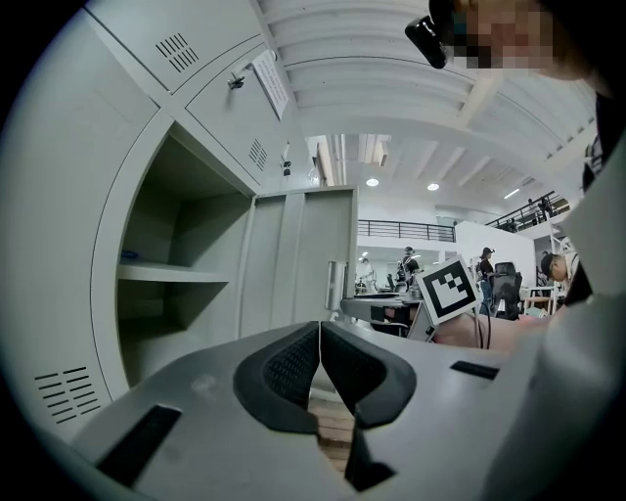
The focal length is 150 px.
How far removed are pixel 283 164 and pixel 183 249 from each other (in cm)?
45.0

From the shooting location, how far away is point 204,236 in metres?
0.39

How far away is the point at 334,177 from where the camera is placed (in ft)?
17.86

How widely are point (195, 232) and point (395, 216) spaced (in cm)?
674.8

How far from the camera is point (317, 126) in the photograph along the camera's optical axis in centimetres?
129.8

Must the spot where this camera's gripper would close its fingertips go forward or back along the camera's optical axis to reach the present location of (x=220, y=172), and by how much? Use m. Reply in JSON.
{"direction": "forward", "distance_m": 0.141}

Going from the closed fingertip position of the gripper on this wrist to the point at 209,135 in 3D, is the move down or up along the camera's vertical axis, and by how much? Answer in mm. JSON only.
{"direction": "up", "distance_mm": 253}

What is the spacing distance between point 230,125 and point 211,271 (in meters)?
0.36

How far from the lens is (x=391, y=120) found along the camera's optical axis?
3.453 ft

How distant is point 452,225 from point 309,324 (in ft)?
25.94

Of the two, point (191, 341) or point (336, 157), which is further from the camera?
point (336, 157)

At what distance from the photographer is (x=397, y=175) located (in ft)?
16.37

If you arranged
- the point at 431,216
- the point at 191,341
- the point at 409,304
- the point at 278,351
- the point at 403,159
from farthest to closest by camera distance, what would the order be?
the point at 431,216 → the point at 403,159 → the point at 191,341 → the point at 409,304 → the point at 278,351

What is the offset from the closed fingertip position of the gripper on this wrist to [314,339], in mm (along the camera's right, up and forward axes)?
(-9, -9, -14)

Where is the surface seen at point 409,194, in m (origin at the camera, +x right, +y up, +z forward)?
(3.930, 2.370, 5.414)

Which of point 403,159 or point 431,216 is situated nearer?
point 403,159

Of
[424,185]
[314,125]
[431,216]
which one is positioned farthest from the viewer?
[431,216]

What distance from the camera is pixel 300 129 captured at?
1.915 ft

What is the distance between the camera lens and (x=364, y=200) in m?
6.19

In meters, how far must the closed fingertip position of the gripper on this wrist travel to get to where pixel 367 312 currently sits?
0.12

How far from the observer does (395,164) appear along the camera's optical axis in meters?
4.42

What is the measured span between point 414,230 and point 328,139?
4.95 metres

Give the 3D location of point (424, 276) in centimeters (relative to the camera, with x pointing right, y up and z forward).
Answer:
(12.9, -3.1, 15.1)

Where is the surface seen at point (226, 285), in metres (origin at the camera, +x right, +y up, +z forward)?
(-0.230, -0.090, 0.342)

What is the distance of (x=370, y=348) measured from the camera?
0.218 ft
